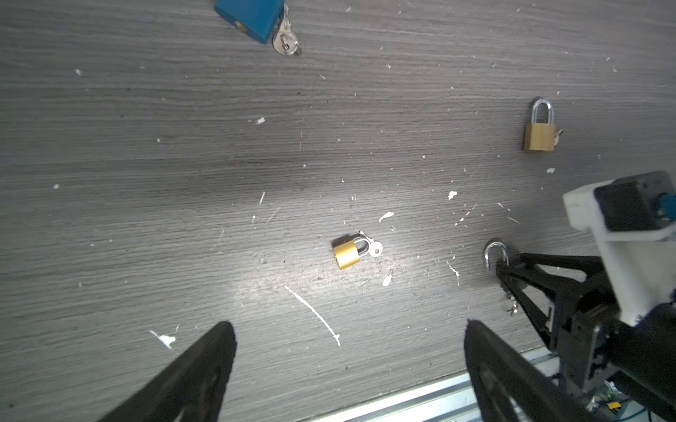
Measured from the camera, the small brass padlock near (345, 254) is 208 mm away.
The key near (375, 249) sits 227 mm from the camera.
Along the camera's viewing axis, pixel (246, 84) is 184 mm out.
